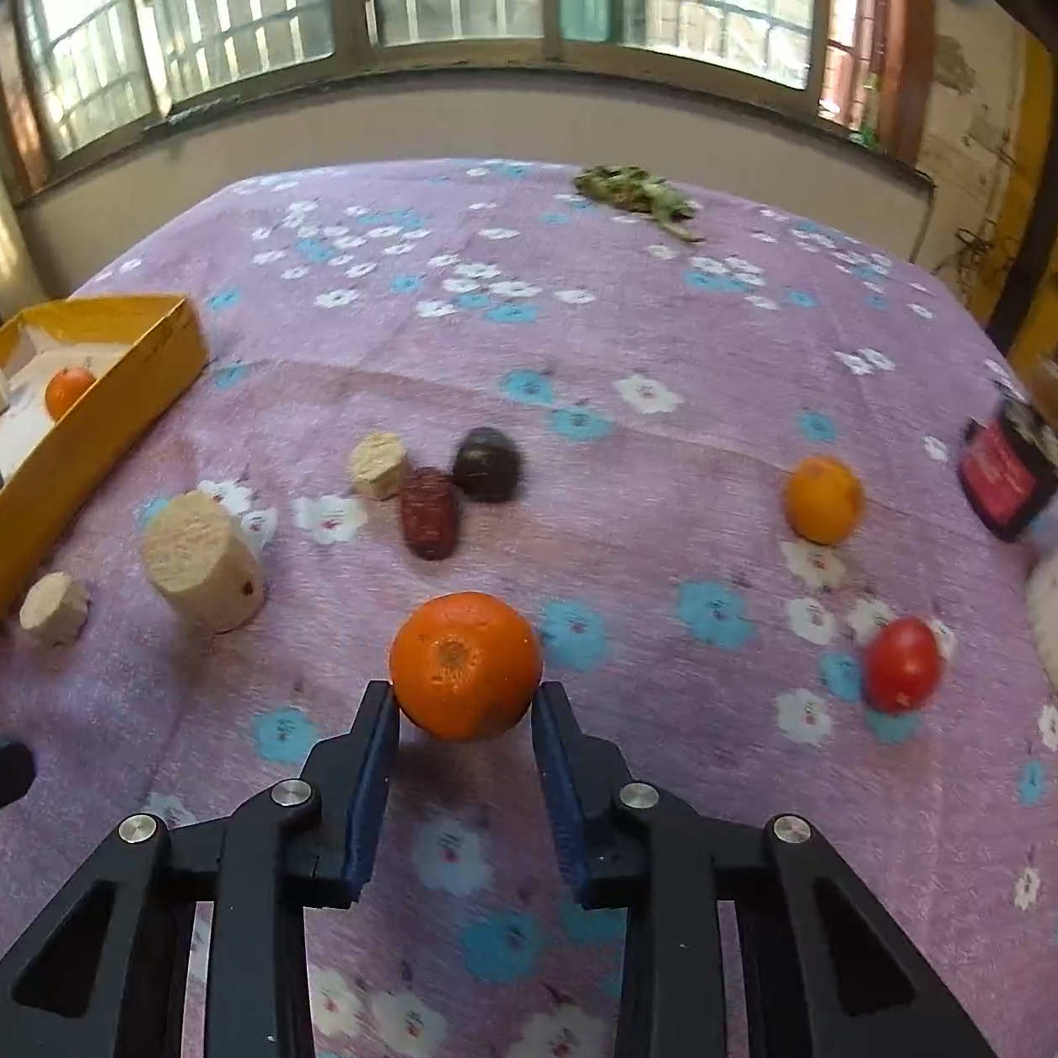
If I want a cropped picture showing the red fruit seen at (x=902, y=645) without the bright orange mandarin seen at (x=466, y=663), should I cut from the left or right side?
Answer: left
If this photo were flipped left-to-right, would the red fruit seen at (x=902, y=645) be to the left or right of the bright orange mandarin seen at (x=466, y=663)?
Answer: left
